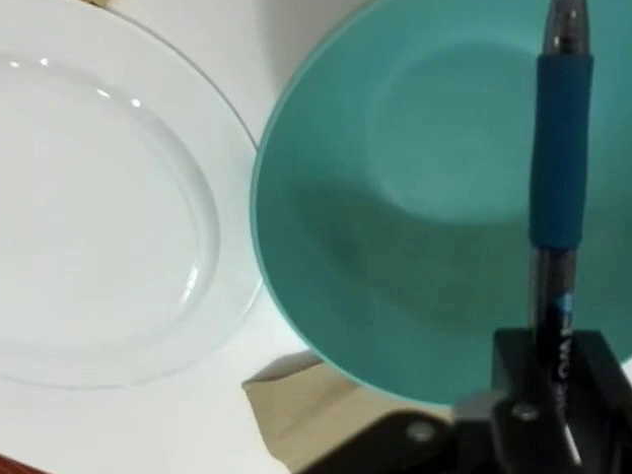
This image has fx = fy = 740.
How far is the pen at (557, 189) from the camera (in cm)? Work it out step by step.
Actual span ≈ 1.0 cm
Edges: (531, 188), (584, 191)
Span in the image = √((584 - 531)² + (191 - 188)²) = 53 px
Distance = focal length · actual span / span in the image = 740 · 1.0 / 53 = 14.0 cm
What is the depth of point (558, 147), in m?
0.142
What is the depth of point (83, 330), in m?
0.336
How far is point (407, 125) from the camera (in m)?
0.293
